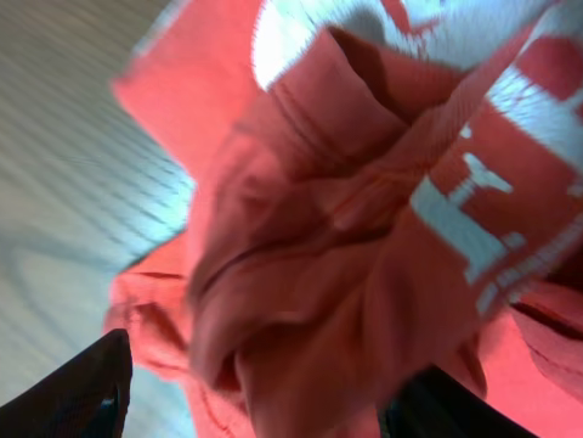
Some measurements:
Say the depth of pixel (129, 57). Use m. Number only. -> 0.151
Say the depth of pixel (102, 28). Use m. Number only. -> 0.149
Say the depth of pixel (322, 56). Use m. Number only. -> 0.124
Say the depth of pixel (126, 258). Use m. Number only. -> 0.179
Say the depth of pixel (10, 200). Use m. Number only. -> 0.181
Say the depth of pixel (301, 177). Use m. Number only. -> 0.128
